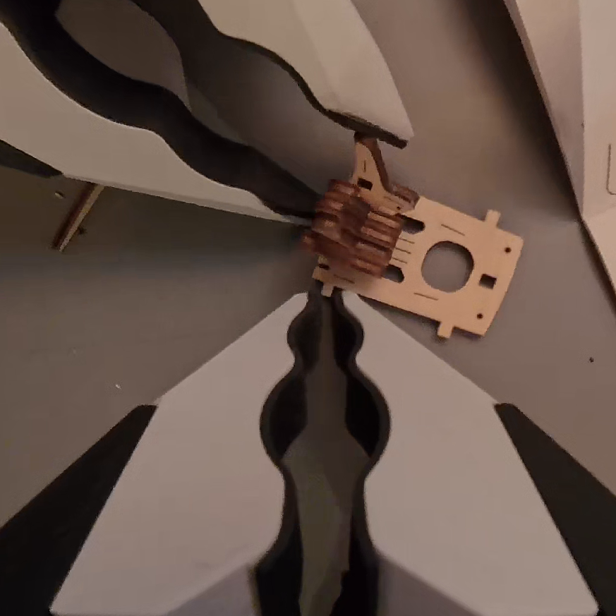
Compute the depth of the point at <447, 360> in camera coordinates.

I'd say 14.7 centimetres.

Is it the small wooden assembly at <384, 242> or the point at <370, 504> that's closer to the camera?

Should be the point at <370, 504>.

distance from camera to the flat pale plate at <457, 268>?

Depth: 14.9 centimetres.

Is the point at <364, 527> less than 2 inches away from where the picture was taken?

No

